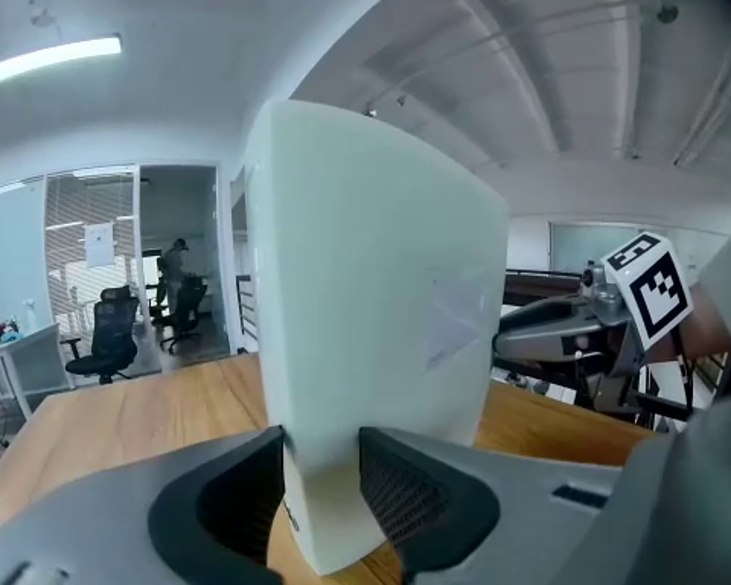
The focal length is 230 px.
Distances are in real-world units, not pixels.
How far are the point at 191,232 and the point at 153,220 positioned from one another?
83.6cm

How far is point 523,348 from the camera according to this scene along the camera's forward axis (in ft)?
0.646

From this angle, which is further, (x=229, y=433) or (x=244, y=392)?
(x=244, y=392)

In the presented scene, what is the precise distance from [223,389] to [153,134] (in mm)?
3138

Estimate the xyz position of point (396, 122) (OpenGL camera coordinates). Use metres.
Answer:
(0.630, 2.971, -3.652)

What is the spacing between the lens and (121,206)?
1.549 m

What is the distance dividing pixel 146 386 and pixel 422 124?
493.7 cm

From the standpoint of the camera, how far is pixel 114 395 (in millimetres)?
313

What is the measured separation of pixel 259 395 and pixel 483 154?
20.311 feet

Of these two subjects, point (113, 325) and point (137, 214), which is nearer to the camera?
point (113, 325)

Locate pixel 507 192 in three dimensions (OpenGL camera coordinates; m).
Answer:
(3.485, 2.440, -5.158)

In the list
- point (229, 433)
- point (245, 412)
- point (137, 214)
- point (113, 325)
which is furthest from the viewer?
point (137, 214)

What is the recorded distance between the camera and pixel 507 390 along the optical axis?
447mm

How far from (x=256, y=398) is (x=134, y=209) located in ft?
9.067

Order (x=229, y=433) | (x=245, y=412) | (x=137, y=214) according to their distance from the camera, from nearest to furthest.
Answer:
(x=229, y=433) < (x=245, y=412) < (x=137, y=214)

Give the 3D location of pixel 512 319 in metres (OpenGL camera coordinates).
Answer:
(0.167, -0.027, -0.245)

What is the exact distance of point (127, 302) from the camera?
1495 millimetres

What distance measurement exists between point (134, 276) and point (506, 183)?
721.4 cm

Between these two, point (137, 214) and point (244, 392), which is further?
point (137, 214)

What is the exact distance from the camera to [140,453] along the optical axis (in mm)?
198

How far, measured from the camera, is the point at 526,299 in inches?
21.32

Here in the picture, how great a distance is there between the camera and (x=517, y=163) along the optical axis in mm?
4766

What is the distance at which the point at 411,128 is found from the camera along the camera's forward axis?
12.660 feet
